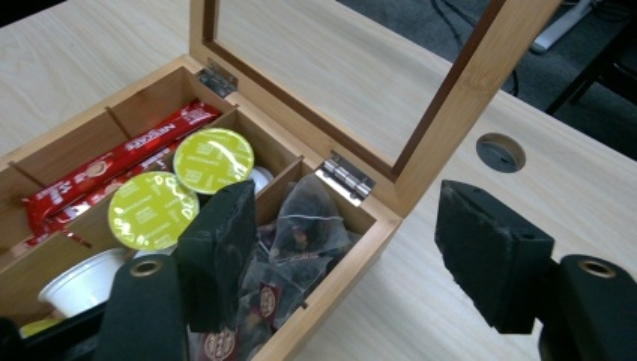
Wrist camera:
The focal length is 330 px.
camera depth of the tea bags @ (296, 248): 8.3 inches
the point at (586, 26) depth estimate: 59.2 inches
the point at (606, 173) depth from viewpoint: 12.7 inches
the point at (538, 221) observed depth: 11.5 inches
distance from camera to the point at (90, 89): 14.0 inches
